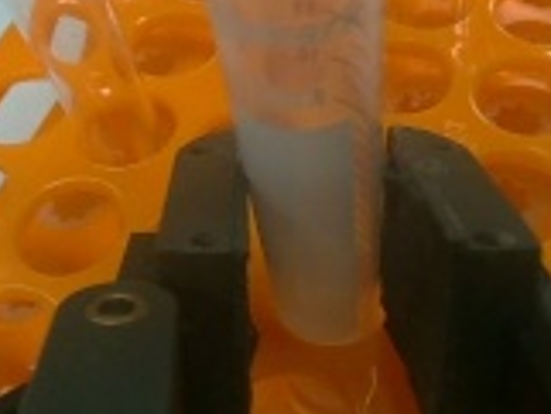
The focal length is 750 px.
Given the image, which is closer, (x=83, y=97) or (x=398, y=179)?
(x=398, y=179)

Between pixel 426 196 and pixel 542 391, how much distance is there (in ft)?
0.077

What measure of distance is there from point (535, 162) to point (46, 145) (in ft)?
0.278

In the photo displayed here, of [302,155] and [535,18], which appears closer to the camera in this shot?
[302,155]

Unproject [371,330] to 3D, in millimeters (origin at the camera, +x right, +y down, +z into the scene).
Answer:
(13, 16, 99)

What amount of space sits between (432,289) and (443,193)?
0.012 m

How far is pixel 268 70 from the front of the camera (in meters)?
0.069

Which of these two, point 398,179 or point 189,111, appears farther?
point 189,111

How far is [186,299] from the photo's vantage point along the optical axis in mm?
76

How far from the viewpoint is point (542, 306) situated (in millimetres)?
74

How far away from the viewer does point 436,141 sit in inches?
3.82

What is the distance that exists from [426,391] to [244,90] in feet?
0.128

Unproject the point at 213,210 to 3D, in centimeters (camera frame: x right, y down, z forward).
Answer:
(-0.7, 0.0, 8.3)

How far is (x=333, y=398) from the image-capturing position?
0.308 feet

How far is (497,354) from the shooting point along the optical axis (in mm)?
78

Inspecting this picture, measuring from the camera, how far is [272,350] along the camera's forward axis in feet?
0.326

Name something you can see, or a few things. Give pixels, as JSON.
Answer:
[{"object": "clear orange-capped tube", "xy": [302, 49]}]

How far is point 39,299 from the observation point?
4.53 inches
